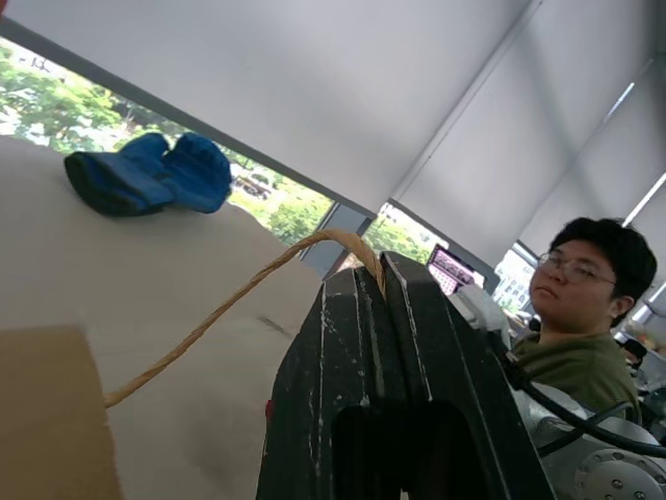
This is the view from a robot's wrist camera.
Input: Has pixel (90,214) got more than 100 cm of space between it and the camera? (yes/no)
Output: no
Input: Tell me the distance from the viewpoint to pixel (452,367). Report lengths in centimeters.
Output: 6.0
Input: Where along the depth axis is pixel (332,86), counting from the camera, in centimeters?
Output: 102.5
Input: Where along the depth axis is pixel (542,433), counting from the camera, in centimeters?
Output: 27.5
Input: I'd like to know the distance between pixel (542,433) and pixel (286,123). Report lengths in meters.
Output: 0.870
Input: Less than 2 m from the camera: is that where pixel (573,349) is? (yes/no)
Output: yes
